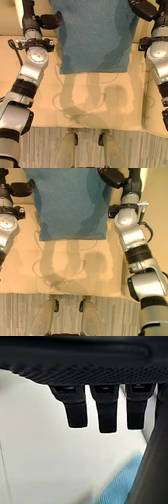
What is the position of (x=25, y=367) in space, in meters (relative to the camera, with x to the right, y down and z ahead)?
(-0.017, -0.015, 0.071)

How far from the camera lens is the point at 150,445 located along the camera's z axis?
0.257ft

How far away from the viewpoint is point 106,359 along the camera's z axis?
65 mm

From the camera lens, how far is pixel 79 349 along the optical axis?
0.06m

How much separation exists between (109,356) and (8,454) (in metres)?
0.36

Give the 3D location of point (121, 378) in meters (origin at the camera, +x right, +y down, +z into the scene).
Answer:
(0.013, -0.015, 0.081)

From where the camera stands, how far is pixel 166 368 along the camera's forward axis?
69mm

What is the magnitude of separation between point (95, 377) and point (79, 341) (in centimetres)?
2.3

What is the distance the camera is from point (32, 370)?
0.07 meters

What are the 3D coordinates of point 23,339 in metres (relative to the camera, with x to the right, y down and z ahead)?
(-0.015, -0.020, 0.061)

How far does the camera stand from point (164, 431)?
69 mm

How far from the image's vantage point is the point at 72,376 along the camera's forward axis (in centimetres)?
8.0

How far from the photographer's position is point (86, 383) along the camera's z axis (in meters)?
0.09

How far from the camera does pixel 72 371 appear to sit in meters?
0.07
